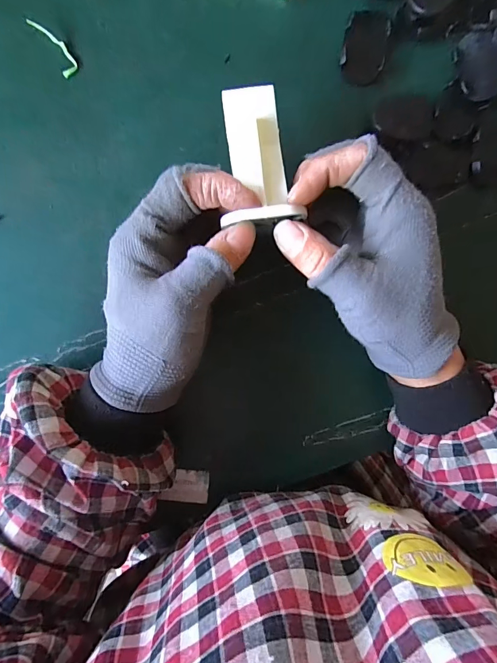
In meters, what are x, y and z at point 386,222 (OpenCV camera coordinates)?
(0.071, -0.056, 0.197)

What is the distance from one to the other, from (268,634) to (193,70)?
316 millimetres

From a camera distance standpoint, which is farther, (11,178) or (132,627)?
(11,178)

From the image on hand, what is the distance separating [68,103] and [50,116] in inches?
0.58

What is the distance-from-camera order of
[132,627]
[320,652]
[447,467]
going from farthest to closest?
[447,467], [132,627], [320,652]

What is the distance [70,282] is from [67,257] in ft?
0.057

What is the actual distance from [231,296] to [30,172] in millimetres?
168

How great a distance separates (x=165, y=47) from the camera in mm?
256

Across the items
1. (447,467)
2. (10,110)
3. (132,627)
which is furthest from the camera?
(10,110)

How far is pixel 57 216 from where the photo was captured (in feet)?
0.864

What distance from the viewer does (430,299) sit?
199mm

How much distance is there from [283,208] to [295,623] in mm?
191

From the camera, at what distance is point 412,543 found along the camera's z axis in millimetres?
185

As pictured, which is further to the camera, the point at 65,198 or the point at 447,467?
the point at 65,198

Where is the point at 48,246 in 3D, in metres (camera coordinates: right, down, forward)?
(-0.138, -0.058, 0.264)

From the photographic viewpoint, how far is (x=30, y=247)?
0.862 ft

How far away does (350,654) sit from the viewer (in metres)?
0.154

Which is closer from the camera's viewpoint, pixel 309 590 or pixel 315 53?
pixel 309 590

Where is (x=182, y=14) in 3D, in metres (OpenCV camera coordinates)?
(-0.043, -0.206, 0.253)

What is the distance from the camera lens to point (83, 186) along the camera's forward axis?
0.263 m

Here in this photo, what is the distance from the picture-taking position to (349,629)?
16.4 centimetres

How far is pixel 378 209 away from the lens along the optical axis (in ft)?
0.649

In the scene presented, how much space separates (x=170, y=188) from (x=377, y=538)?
0.690 ft
